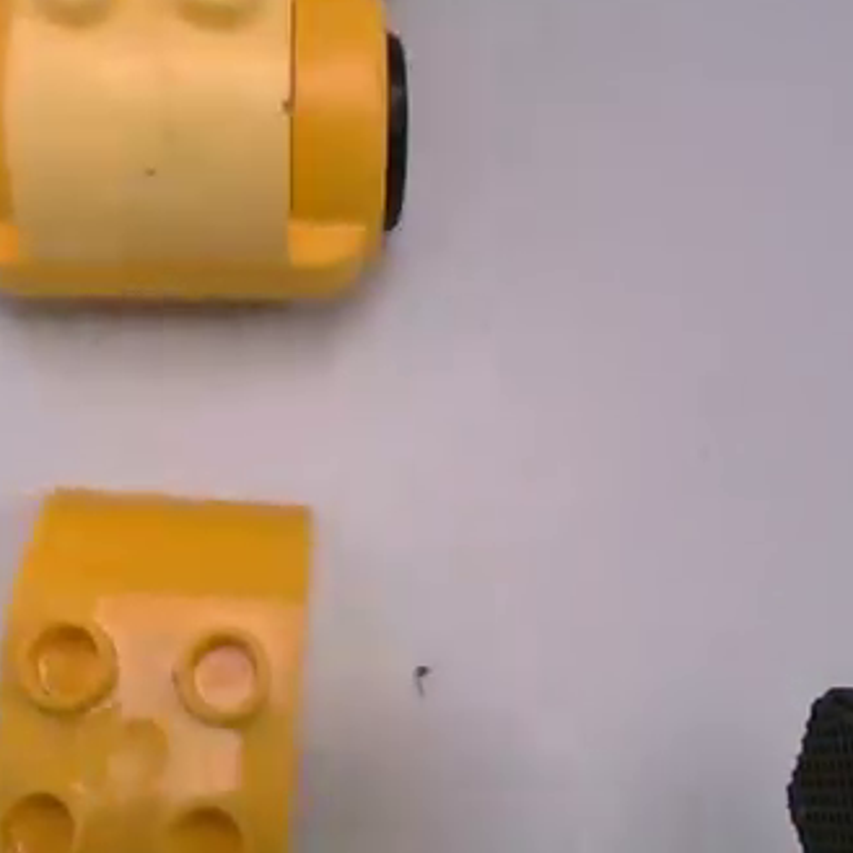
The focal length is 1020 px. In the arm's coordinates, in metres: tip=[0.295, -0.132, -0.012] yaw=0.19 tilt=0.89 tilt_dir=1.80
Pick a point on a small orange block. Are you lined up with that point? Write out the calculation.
Small orange block: pixel (136, 766)
Going straight down, the gripper lands at: (318, 758)
Error right in the picture ≈ -0.017 m
Error up in the picture ≈ -0.001 m
Picture right, in the arm's axes = (cos(yaw), sin(yaw)) = (cos(0.19), sin(0.19)) = (0.982, 0.189)
Picture up, in the arm's axes = (-sin(yaw), cos(yaw)) = (-0.189, 0.982)
Move = error right × picture right + error up × picture up = -0.017 × (0.982, 0.189) + (-0.001) × (-0.189, 0.982) = (-0.017, -0.004) m
Goal = tip + move = (0.295, -0.132) + (-0.017, -0.004) = (0.278, -0.136) m
Length of the move = √((-0.017)² + (-0.004)²) = 0.017 m
Lined up (within 0.02 m)? 0.017 < 0.02, so yes
